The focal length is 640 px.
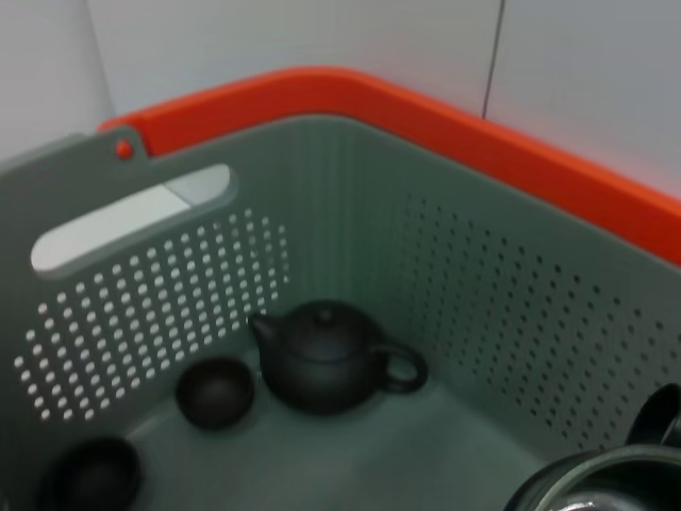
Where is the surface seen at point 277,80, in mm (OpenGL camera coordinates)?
(-38, 97, -353)

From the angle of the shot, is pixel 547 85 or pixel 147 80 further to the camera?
pixel 147 80

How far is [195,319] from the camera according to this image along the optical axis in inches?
15.95

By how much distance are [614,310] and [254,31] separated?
280 mm

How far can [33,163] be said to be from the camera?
0.289m

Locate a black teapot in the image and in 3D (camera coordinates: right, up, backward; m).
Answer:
[325,356], at (-0.014, -0.061, -0.399)

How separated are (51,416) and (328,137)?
0.718ft

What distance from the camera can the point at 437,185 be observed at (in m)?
0.344

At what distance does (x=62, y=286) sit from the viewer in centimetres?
32.8

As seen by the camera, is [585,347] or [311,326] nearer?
[585,347]

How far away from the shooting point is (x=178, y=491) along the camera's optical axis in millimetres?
373

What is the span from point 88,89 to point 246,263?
32.8 centimetres

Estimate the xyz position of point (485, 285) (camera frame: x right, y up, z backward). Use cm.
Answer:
(7.6, -1.5, -35.6)

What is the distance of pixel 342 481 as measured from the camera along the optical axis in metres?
0.378

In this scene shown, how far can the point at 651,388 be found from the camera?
30.6 centimetres

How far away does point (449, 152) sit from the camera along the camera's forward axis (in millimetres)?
328

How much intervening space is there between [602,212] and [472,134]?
0.071 meters

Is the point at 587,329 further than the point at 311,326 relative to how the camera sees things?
No
